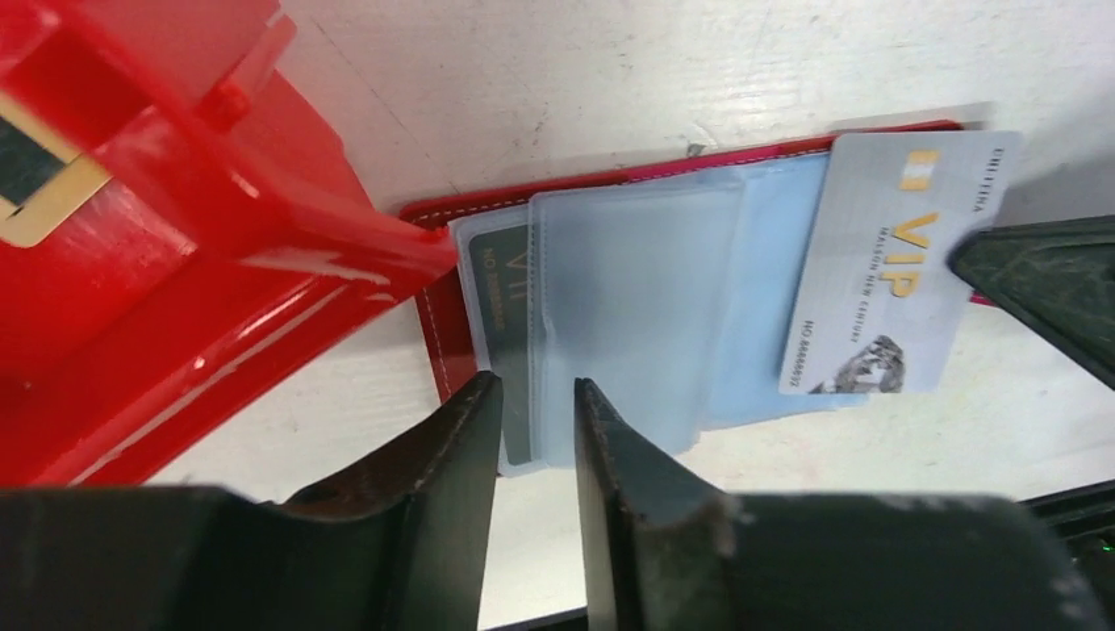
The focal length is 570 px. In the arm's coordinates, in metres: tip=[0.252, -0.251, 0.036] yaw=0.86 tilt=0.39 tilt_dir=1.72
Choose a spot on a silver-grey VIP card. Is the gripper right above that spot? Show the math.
Silver-grey VIP card: pixel (915, 184)
Where the gripper would land: (521, 347)
Gap right in the image ≈ 0.116 m
Gap up in the image ≈ 0.040 m
Image right, in the arm's axes = (cos(yaw), sin(yaw)) = (cos(0.86), sin(0.86)) = (0.652, 0.758)
Image up, in the arm's axes = (-sin(yaw), cos(yaw)) = (-0.758, 0.652)
Move = gap right × image right + gap up × image up = 0.116 × (0.652, 0.758) + 0.040 × (-0.758, 0.652) = (0.045, 0.114) m
Goal = tip + move = (0.252, -0.251) + (0.045, 0.114) = (0.297, -0.137) m
Distance to move = √(0.045² + 0.114²) = 0.123 m
Lined up (within 0.02 m)? 0.123 ≥ 0.02, so no
